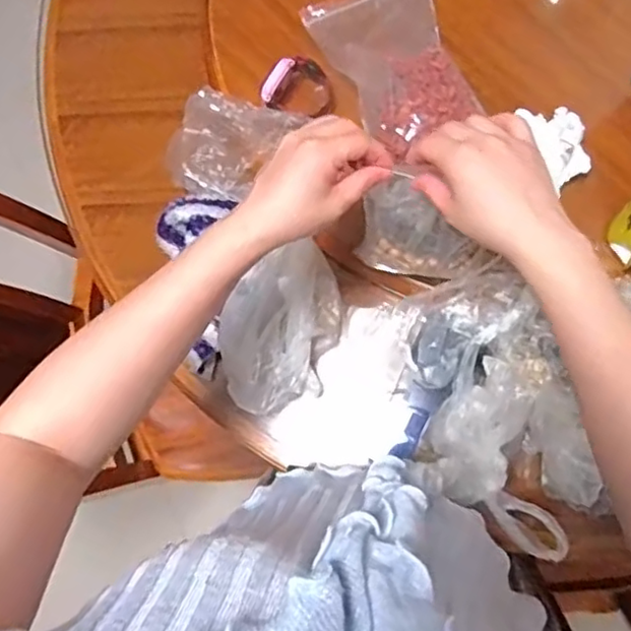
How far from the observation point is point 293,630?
0.858ft

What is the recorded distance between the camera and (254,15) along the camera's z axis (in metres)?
0.673

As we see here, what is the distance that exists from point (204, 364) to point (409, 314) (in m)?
0.215

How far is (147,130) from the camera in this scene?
0.768 m

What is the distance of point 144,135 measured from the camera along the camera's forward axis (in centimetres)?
76.5

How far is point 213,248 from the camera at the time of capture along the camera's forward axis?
1.391ft

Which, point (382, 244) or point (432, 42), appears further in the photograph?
point (432, 42)

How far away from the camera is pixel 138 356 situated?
42.3 cm

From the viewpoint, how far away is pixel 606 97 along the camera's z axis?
64.6cm

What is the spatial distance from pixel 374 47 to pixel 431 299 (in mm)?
262

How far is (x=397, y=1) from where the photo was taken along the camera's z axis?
0.621 metres

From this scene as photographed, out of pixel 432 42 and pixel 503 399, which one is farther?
pixel 432 42

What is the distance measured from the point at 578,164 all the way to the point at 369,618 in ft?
1.581

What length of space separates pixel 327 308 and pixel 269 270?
2.72 inches

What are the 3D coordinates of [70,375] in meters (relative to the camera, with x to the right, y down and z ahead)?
(-0.149, 0.035, 0.416)

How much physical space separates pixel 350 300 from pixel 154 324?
269mm

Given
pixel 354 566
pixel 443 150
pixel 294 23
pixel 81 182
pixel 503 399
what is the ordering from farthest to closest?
pixel 81 182 → pixel 294 23 → pixel 503 399 → pixel 443 150 → pixel 354 566

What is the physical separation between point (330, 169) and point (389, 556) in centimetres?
23.8

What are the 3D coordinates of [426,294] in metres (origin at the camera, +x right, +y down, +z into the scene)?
(0.106, -0.021, 0.593)

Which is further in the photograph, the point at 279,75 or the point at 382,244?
the point at 279,75

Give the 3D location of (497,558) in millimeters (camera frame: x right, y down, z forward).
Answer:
(149, 195, 521)

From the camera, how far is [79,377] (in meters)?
0.416

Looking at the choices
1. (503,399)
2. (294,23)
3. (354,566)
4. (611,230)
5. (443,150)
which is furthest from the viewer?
(294,23)
